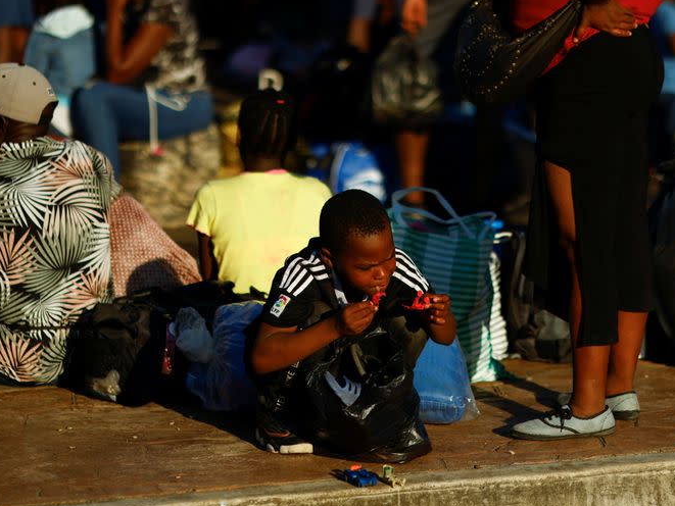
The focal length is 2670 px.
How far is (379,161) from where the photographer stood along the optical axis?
55.1ft

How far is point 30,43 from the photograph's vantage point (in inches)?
633

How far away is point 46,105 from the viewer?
10597mm

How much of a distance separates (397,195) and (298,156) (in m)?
5.58

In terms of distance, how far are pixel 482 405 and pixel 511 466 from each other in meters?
1.58

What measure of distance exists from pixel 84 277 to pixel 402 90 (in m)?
5.99

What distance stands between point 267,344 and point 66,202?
216 cm

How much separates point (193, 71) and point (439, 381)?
744cm

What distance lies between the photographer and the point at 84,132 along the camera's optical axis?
15.8 meters

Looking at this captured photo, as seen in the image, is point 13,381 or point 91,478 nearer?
point 91,478

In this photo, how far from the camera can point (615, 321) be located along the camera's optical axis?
8937mm

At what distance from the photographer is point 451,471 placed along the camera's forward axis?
27.8 ft

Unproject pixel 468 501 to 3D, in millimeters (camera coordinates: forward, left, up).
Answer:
(8255, -405, -770)

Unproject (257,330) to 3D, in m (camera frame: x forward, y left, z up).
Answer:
(8.66, 0.26, -0.25)

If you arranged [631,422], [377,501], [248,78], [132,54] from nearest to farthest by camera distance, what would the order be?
[377,501] → [631,422] → [132,54] → [248,78]

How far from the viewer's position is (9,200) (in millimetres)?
10137

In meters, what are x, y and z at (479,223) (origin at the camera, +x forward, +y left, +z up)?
(11.40, -0.61, 0.12)

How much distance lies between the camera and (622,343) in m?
9.42

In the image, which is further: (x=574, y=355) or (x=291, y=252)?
(x=291, y=252)

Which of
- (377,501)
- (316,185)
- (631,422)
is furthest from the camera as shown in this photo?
(316,185)

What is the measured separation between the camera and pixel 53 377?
10.5 m

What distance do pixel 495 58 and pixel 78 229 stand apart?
2.35 metres

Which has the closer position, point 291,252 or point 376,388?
point 376,388
